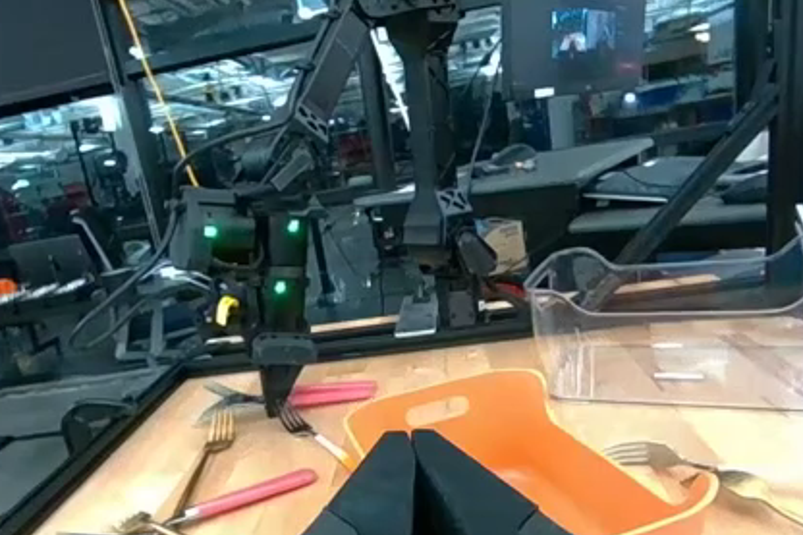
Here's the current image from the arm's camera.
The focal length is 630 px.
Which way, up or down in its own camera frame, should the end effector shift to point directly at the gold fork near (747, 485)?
down
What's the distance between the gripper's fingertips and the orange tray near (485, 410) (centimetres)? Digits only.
36.0
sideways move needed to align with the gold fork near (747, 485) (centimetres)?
right by 23.2
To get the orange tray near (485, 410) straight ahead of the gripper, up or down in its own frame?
down
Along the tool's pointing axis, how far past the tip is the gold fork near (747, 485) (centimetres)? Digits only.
22.9
